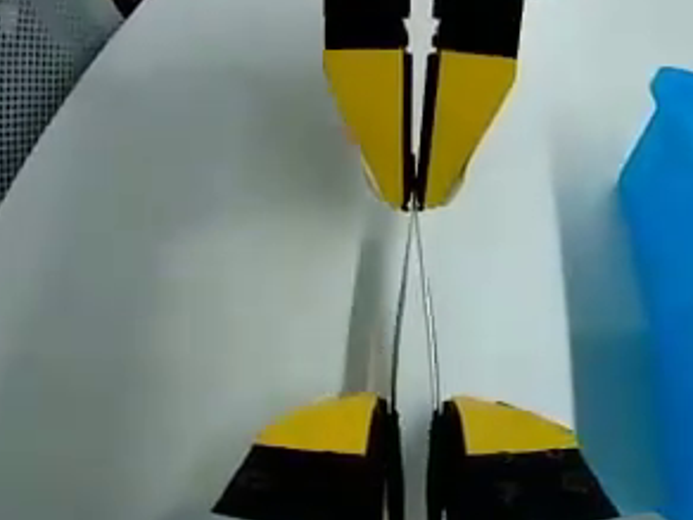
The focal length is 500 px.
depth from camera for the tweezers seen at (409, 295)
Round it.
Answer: 15 centimetres
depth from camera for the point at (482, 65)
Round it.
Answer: 12 centimetres
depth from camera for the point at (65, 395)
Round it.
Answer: 13 centimetres
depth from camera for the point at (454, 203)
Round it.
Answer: 17 centimetres
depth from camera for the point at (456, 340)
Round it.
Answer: 14 centimetres
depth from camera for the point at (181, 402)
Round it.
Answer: 13 centimetres
